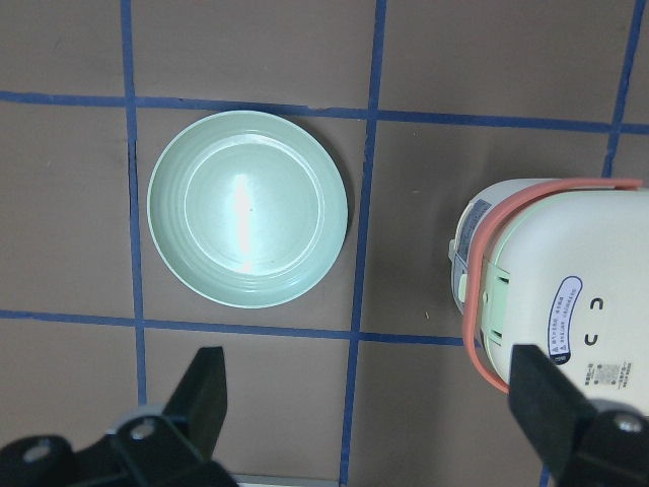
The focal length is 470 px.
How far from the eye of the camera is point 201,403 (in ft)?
0.390

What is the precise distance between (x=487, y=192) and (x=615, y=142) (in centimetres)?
15.1

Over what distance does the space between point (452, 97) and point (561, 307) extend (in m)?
0.246

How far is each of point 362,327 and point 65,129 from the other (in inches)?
14.68

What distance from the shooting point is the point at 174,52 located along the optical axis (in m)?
0.466

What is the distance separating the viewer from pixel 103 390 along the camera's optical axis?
20.94 inches

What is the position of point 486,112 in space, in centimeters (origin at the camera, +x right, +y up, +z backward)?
(15.7, 13.0, -46.9)

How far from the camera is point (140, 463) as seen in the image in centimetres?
9.1

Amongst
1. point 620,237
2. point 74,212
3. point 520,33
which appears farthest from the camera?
point 74,212

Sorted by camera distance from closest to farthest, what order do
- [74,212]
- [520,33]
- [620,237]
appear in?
[620,237], [520,33], [74,212]

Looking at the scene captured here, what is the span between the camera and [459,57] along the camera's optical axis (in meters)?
0.461

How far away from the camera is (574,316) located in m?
0.313

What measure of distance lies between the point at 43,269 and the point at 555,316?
502 mm

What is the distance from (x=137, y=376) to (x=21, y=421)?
152 millimetres

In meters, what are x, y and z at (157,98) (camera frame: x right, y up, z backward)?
(-0.173, 0.145, -0.474)

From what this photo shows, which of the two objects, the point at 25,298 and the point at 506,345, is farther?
the point at 25,298

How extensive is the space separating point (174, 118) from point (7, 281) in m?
0.261

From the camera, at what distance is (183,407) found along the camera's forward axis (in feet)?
0.369

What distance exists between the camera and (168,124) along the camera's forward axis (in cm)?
47.8

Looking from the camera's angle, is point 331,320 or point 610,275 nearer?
point 610,275

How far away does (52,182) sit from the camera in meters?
0.491

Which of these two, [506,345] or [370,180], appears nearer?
[506,345]

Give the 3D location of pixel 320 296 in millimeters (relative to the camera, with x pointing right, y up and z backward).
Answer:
(-9, -59, -507)
